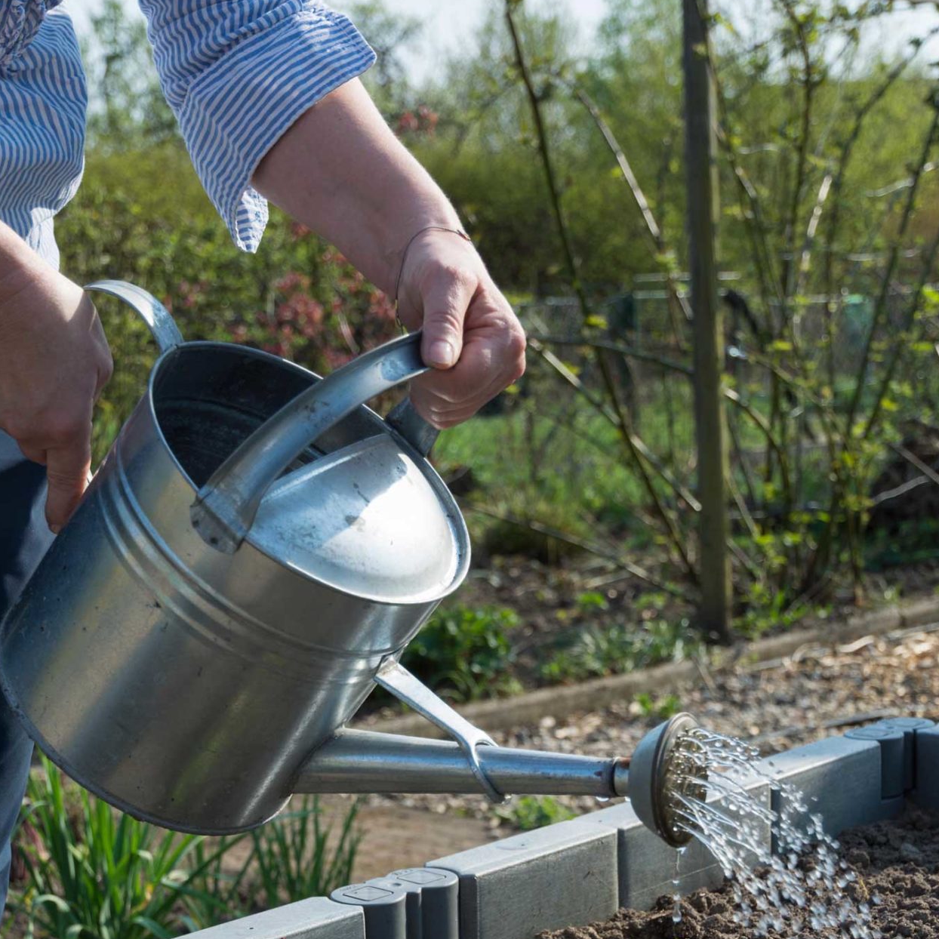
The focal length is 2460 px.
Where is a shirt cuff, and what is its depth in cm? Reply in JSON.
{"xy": [263, 106], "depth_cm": 153.3}
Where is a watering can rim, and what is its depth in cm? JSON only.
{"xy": [355, 413], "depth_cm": 147.3}
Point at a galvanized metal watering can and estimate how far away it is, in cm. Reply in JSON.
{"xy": [266, 604], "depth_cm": 134.2}
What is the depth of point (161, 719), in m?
1.39
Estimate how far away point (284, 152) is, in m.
1.55
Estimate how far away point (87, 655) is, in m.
1.40
